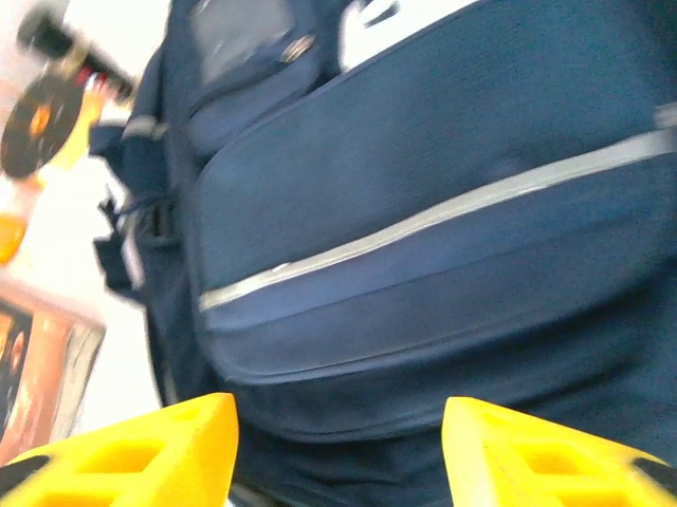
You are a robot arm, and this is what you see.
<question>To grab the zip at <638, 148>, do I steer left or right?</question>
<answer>Right.</answer>
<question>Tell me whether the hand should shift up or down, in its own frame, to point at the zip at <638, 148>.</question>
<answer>Up.</answer>
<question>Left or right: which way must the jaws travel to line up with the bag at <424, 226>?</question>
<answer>Right.</answer>
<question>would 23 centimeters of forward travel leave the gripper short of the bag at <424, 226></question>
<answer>No.</answer>
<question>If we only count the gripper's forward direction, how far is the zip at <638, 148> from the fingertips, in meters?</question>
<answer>0.092 meters.</answer>
